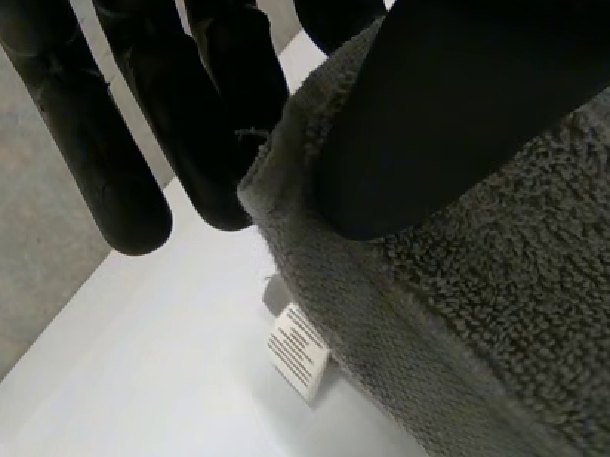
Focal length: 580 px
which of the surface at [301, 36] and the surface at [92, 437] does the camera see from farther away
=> surface at [301, 36]
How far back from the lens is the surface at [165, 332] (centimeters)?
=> 44.2
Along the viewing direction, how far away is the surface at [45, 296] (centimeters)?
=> 64.5
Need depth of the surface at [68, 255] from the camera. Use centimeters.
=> 64.8
